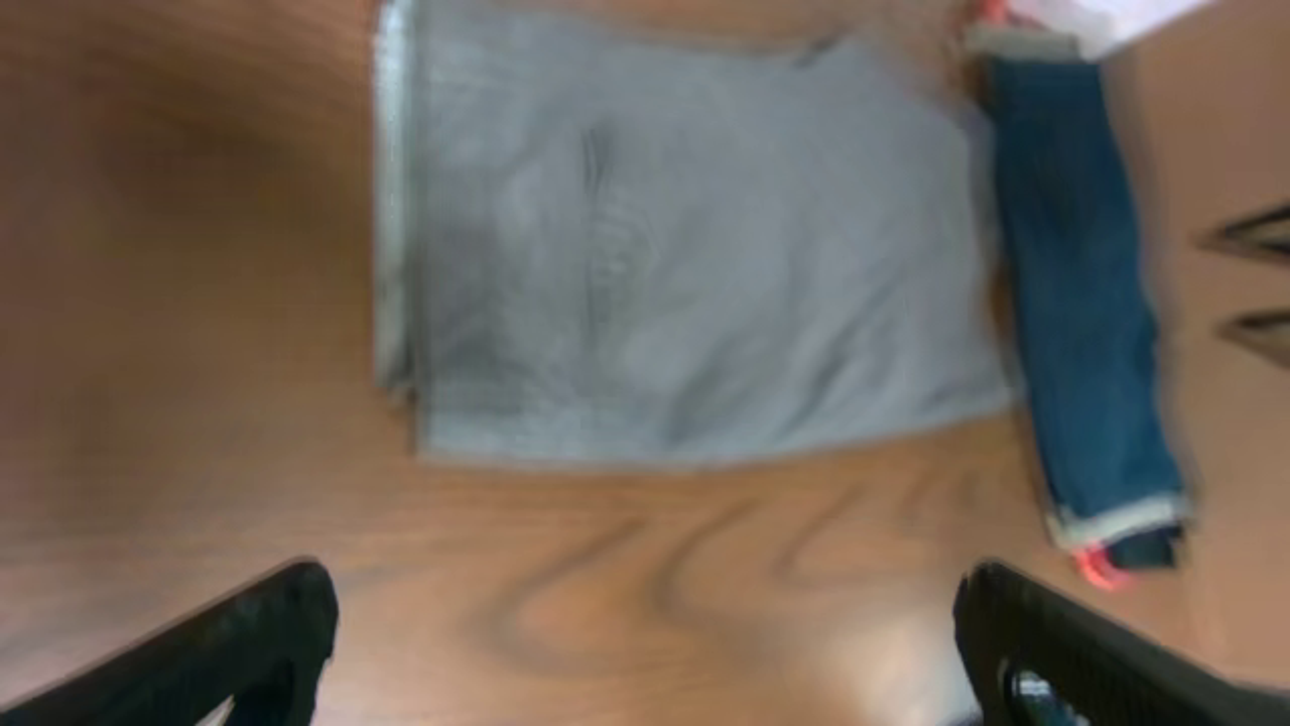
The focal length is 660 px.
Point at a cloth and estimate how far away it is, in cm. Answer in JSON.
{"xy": [1085, 321], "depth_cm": 69.8}
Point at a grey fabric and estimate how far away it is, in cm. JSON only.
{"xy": [682, 265], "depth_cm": 41.4}
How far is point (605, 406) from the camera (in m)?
0.36
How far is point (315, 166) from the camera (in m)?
0.30
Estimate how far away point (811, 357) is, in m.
0.47
